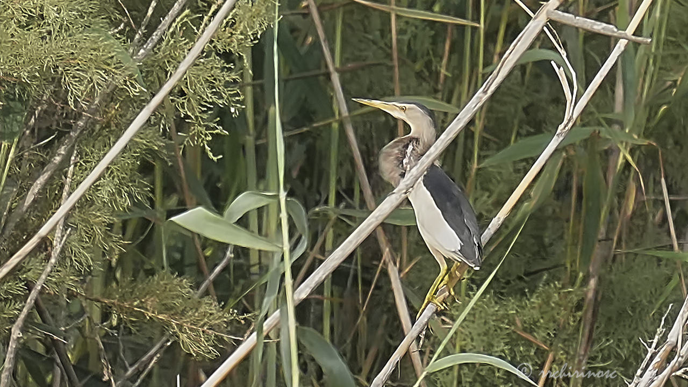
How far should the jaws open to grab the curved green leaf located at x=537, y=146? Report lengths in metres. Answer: 0.022 metres
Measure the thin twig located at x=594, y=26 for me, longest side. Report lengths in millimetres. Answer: 109 millimetres
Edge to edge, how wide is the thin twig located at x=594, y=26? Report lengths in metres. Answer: 0.012 metres
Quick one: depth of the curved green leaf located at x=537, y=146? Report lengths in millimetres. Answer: 1464 millimetres
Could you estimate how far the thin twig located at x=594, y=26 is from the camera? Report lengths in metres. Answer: 1.219 metres
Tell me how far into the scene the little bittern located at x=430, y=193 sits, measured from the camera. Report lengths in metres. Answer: 1.386 metres
